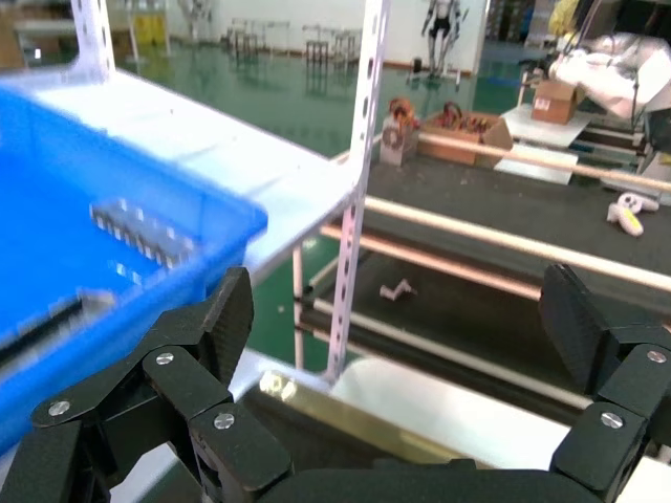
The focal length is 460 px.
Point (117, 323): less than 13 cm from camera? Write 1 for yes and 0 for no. 0
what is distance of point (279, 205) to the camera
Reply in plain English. 55.9 cm or so.
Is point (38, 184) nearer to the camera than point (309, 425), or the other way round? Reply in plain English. It looks like point (38, 184) is nearer.
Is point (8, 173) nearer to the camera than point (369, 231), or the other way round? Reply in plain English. Point (8, 173).
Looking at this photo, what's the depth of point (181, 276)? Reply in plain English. It's 32.8 cm away.
